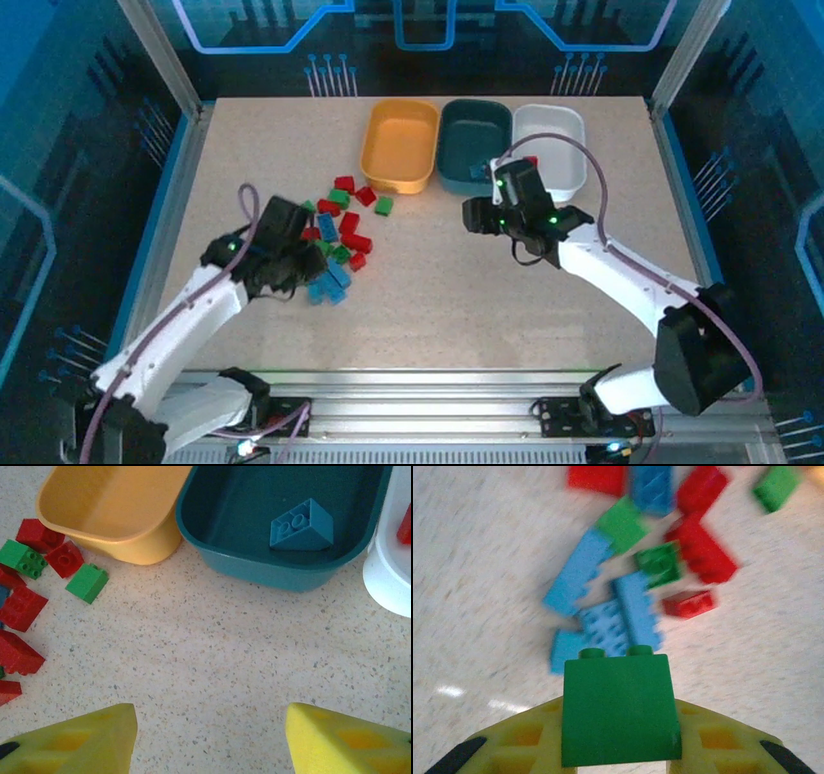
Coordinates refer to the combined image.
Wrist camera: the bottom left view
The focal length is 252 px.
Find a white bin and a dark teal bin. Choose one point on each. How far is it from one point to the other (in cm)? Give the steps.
White bin: pixel (385, 581), depth: about 19.1 cm
Dark teal bin: pixel (256, 569), depth: about 20.7 cm
Difference in the image plane: about 9.7 cm
Depth difference = 20.7 - 19.1 = 1.6 cm
Straight-line distance = sqrt(difference in the image plane^2 + depth difference^2) = sqrt(9.7^2 + 1.6^2) = 9.8 cm
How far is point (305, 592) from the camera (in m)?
0.248
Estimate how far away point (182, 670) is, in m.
0.247
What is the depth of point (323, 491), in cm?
27.5
